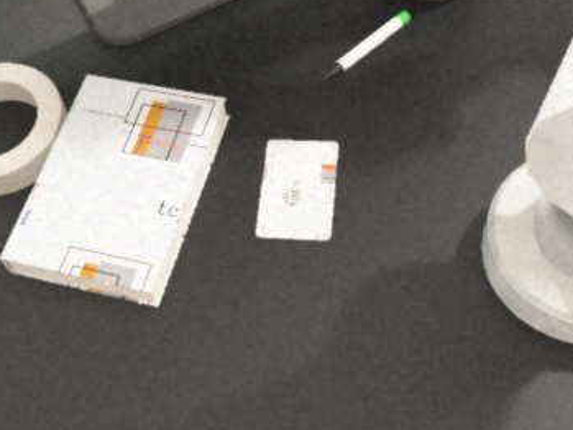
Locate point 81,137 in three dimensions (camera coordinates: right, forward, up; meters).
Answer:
(-0.157, 0.660, 0.060)

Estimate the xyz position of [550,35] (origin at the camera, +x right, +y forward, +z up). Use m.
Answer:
(0.209, 0.708, 0.142)

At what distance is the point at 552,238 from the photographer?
0.546 metres

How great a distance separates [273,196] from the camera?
0.647 meters

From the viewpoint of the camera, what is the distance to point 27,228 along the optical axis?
2.035 feet

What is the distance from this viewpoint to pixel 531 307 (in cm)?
55.9

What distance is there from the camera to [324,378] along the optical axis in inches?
22.46

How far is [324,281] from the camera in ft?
1.994

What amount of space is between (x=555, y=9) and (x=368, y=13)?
0.150 metres

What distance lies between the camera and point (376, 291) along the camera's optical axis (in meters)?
0.601

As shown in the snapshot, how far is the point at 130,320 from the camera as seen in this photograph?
0.602m

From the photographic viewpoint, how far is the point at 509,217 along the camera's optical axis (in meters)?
0.584

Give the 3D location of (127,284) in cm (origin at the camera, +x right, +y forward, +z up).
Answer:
(-11.0, 59.1, -4.8)
